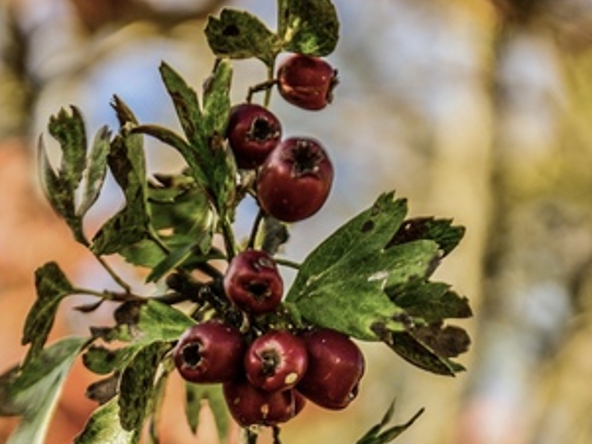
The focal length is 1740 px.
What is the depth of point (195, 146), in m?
0.249
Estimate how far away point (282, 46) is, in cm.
26.0
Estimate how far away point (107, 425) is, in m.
0.262
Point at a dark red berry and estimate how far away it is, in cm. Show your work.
Position in the image: (294, 179)
Edge pixels: (274, 217), (315, 140)
Apparent span = sqrt((315 - 274)^2 + (217 - 140)^2) = 87 px
True span: about 1.2 cm
Distance from the camera = focal length * true span / apparent span = 1740 * 1.2 / 87 = 24.0 cm
